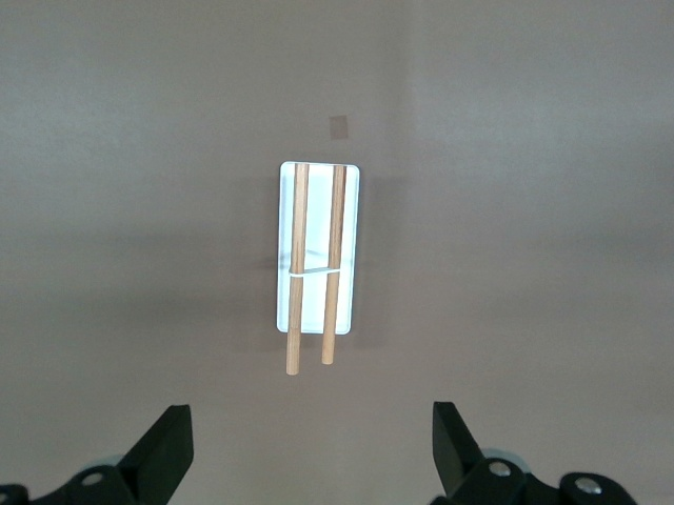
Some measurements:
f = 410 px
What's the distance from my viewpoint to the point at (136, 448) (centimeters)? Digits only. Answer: 11.8
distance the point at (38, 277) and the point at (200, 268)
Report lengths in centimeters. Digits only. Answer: 22.4
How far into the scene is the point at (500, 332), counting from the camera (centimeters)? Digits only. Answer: 60.9
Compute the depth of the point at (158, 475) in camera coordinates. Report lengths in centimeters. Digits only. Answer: 12.3
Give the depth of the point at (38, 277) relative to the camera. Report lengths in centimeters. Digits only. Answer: 56.1
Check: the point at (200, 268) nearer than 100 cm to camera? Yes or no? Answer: Yes.
